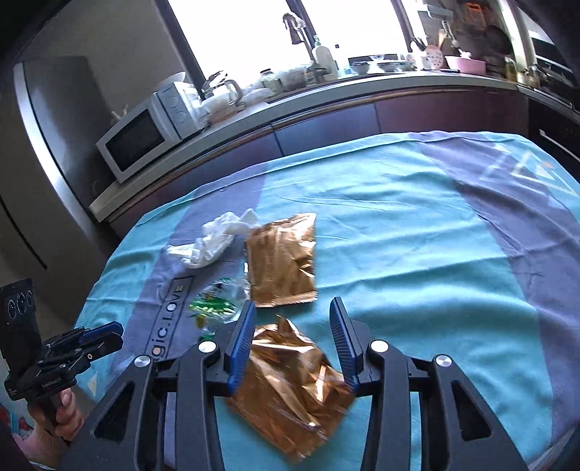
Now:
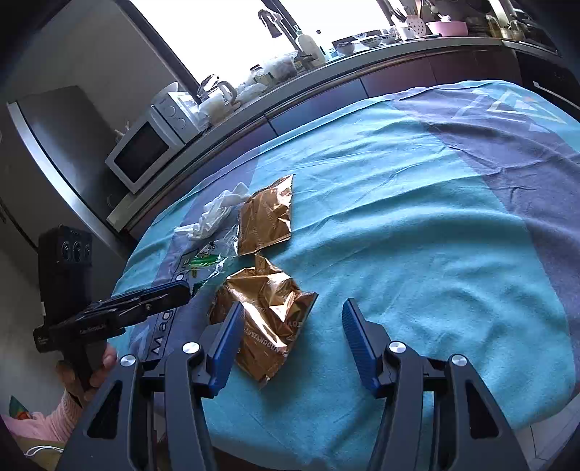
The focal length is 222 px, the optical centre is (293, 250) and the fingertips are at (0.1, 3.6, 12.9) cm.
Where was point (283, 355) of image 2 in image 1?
[318, 434]
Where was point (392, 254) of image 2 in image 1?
[426, 337]
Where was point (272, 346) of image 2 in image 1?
[303, 424]
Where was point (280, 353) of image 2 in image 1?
[313, 432]
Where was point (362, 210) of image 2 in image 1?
[395, 280]
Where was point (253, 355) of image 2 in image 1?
[281, 428]
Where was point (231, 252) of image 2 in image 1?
[239, 296]
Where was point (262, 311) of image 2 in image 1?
[292, 387]
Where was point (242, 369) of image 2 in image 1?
[268, 439]
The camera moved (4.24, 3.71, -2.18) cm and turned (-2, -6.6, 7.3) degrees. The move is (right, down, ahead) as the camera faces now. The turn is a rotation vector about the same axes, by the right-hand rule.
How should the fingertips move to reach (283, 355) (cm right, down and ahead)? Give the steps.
Match in image 1: (318, 434)
Lens distortion: too large to triangulate
Depth ≈ 11.2 cm
Right of the camera ≈ -0.5 cm
Down from the camera ≈ 5.7 cm
Offset = (right, down, depth) - fingertips = (-0.5, 5.7, 11.2) - (0.1, 3.6, 12.9) = (-0.6, 2.1, -1.7) cm
If I closed now, would that point be between the fingertips? maybe
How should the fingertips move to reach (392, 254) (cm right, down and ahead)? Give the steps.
Match in image 1: (426, 337)
Lens distortion: too large to triangulate
Depth ≈ 13.0 cm
Right of the camera ≈ 6.3 cm
Down from the camera ≈ 0.3 cm
Offset = (right, down, depth) - fingertips = (6.3, 0.3, 13.0) - (0.1, 3.6, 12.9) = (6.2, -3.3, 0.1) cm
If I closed now, would that point be between the fingertips? no
